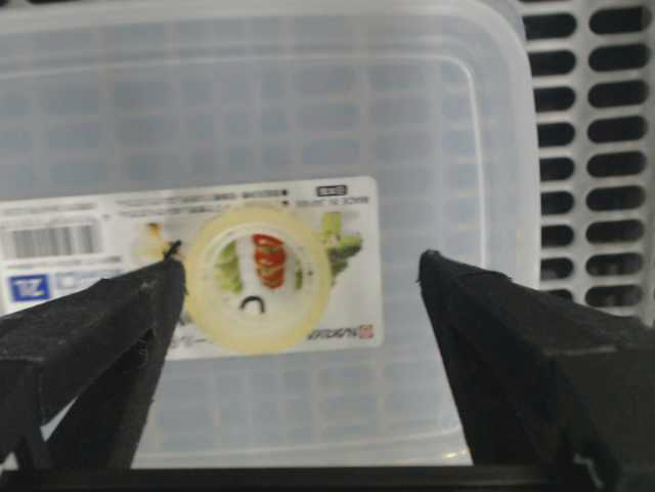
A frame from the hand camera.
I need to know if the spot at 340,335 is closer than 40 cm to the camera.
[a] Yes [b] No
a
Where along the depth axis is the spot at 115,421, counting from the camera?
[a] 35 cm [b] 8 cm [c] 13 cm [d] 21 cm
c
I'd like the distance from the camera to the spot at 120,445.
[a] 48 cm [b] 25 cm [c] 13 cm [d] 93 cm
c
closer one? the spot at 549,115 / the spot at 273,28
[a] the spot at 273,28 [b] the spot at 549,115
a
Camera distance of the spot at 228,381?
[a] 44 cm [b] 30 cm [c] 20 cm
c
